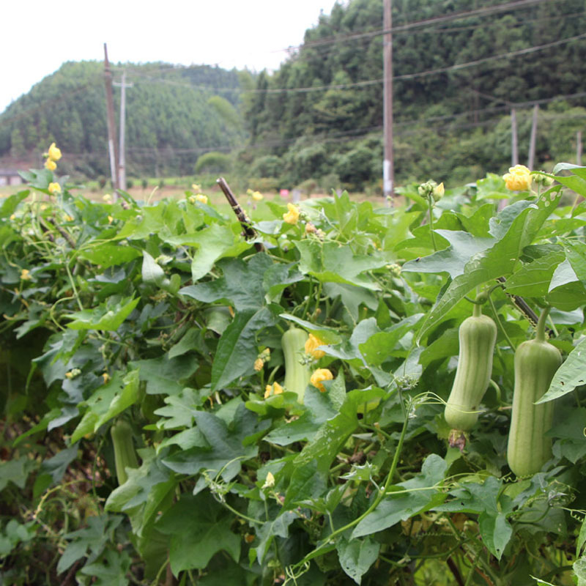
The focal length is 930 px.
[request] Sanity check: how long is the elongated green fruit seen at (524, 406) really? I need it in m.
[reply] approximately 0.23m
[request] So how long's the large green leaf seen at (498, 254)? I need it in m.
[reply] approximately 0.27m
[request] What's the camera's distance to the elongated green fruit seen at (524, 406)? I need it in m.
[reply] approximately 1.30m
